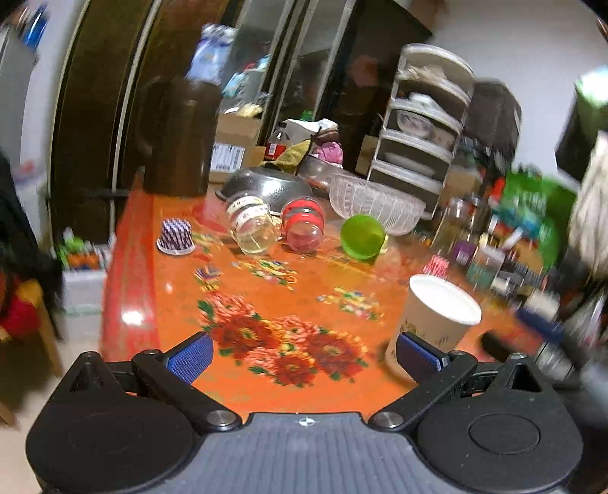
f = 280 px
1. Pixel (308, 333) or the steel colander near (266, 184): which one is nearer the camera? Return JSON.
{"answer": "pixel (308, 333)"}
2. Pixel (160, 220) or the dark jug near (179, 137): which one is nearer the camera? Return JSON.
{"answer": "pixel (160, 220)"}
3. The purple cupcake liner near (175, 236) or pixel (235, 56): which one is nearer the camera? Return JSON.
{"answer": "purple cupcake liner near (175, 236)"}
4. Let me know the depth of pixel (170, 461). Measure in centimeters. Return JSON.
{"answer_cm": 4.1}
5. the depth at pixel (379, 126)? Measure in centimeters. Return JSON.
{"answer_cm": 134.7}
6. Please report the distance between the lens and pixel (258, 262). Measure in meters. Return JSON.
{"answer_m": 0.359}
